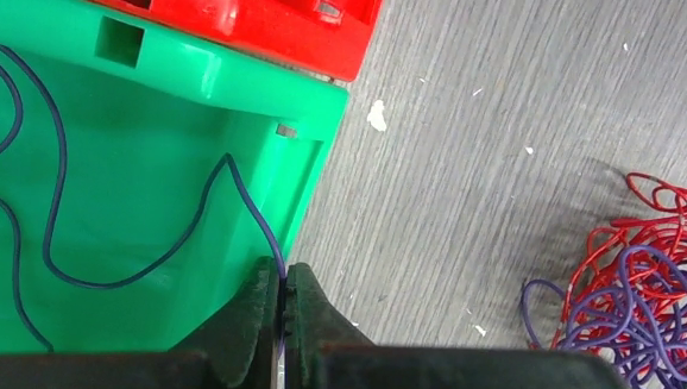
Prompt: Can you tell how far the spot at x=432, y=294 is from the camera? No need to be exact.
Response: approximately 213 millimetres

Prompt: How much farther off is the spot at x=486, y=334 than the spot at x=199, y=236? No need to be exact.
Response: approximately 62 millimetres

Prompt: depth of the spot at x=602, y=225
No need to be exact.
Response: approximately 225 millimetres

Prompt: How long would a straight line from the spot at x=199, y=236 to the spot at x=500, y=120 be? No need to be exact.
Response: approximately 116 millimetres

